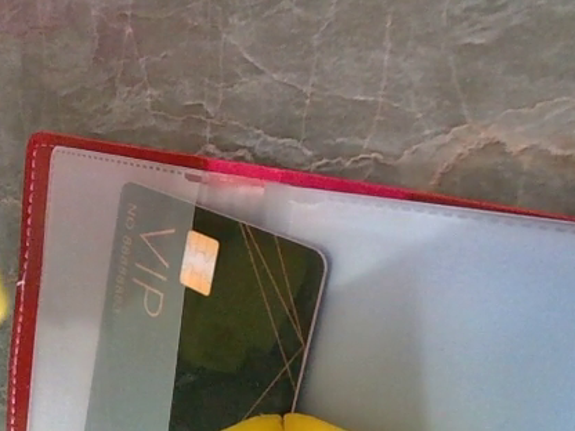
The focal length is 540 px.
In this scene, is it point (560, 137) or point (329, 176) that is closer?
point (560, 137)

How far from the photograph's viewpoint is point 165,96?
0.123 meters

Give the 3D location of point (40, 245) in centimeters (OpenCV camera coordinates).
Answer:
(-6.5, 0.8, 14.1)

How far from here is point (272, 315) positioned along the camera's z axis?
97 mm

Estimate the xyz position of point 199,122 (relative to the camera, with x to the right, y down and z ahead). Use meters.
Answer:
(-0.019, -0.020, 0.117)

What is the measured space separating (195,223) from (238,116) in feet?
0.077

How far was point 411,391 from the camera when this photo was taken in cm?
8.5

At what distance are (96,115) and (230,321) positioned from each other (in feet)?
0.221

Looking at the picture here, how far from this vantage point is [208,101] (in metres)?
0.116

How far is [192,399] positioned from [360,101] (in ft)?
0.219

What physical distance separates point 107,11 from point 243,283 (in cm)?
7.9

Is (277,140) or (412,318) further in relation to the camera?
(277,140)

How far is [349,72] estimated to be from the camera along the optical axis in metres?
0.099

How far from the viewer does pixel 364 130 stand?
9.7 centimetres

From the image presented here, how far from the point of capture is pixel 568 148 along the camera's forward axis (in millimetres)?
79

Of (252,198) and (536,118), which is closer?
(536,118)

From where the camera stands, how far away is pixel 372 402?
0.291 ft

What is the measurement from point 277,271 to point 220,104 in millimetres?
40

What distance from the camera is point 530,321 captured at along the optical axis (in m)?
0.076

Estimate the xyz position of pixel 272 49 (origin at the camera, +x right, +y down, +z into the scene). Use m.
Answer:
(-0.003, -0.033, 0.107)

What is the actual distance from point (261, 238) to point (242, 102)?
0.099ft
